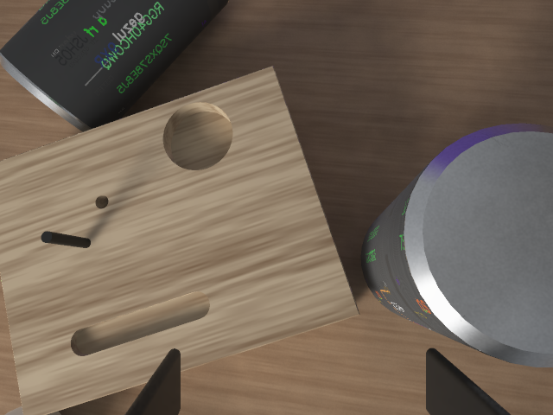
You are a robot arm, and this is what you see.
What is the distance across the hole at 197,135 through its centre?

approximately 0.04m

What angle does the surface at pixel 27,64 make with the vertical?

approximately 82 degrees

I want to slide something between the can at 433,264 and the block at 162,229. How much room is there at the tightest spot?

approximately 0.01m

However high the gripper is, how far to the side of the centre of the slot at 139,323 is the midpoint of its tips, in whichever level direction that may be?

approximately 0.08m

